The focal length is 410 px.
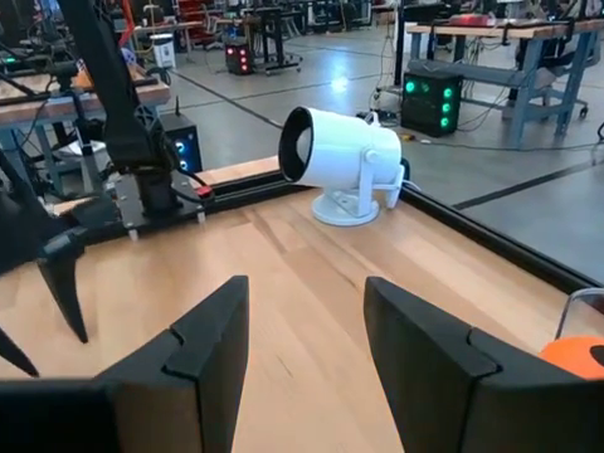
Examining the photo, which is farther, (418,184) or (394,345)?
(418,184)

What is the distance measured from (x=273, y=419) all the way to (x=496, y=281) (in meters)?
0.305

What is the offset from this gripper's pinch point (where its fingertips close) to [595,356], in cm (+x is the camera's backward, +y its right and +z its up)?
(-7.1, 12.0, -3.7)

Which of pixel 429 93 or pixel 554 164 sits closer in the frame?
pixel 554 164

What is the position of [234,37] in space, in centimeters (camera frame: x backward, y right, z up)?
(-562.8, -94.5, 264.4)

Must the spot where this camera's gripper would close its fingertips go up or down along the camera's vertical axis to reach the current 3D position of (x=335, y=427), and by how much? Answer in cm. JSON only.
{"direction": "down", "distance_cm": 14.3}

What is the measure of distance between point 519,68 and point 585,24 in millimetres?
445

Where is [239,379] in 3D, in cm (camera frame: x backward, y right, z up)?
(-8.9, -1.4, -3.3)

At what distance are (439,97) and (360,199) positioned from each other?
3.088 meters

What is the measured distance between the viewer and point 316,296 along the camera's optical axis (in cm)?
47.2

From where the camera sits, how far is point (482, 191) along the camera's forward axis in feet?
8.372

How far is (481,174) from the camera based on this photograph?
2.768m

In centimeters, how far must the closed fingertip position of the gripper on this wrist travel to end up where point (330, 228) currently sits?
49.7

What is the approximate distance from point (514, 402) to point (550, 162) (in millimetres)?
3311

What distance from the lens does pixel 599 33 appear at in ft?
10.433

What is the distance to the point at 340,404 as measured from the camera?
350 mm

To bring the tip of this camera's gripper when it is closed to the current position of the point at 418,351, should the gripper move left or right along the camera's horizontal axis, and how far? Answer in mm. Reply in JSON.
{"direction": "right", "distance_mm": 19}

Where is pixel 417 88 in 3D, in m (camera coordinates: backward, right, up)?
(-3.497, 0.960, 1.158)

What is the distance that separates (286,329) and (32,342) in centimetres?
27.2

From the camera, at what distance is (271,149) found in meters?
3.240

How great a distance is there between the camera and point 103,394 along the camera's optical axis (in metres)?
0.034

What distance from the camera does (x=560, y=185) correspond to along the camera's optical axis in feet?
8.458

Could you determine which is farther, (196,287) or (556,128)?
(556,128)

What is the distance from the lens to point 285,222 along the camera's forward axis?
2.048 feet

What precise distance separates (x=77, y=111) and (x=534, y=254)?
1.657 m

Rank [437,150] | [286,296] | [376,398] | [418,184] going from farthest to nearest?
[437,150] > [418,184] > [286,296] > [376,398]

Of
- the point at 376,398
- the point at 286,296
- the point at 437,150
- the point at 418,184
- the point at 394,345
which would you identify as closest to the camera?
the point at 394,345
